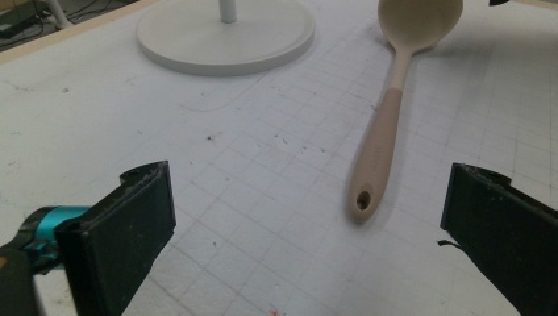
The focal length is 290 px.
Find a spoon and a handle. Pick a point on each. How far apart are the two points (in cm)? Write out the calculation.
Spoon: pixel (417, 21), depth ≈ 32.2 cm
Handle: pixel (373, 165), depth ≈ 19.3 cm
Offset across the image ≈ 18.5 cm
Depth offset = 32.2 - 19.3 = 12.9 cm
Total distance = √(offset across the image² + depth offset²) = √(18.5² + 12.9²) = 22.6 cm
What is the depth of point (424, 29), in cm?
32.0
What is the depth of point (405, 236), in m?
0.18
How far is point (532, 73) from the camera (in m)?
0.31
